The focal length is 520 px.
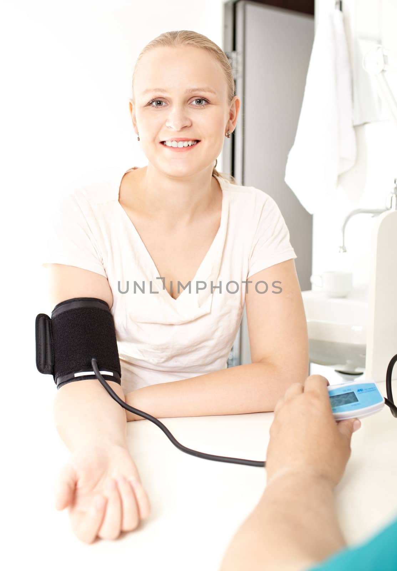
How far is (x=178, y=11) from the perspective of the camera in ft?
8.45

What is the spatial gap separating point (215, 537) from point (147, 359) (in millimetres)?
574

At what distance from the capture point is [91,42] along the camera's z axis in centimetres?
239

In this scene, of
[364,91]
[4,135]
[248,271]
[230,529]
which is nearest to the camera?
[230,529]

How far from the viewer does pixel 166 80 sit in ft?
2.97

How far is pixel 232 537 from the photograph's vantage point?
43 cm

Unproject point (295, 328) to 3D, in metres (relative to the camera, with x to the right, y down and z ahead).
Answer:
(0.17, 0.08, 0.93)

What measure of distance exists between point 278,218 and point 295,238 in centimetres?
173

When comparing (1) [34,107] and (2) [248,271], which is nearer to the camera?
(2) [248,271]

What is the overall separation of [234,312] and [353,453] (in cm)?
44

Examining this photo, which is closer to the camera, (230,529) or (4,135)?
(230,529)

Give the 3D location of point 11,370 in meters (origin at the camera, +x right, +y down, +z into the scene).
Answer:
(-0.84, 0.39, 2.34)

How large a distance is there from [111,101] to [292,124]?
37.0 inches

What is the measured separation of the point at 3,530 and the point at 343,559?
346 mm

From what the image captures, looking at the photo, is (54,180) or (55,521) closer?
(55,521)

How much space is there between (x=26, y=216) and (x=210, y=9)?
4.65 feet

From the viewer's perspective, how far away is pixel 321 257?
2.14 m

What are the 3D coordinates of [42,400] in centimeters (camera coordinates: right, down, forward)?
(-26, 19, 85)

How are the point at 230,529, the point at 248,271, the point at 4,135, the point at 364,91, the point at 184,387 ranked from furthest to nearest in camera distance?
the point at 4,135 → the point at 364,91 → the point at 248,271 → the point at 184,387 → the point at 230,529

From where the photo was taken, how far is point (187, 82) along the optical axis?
2.98ft

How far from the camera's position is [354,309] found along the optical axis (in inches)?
65.5

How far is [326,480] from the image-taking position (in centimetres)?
50

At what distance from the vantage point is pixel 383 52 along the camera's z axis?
4.44 feet
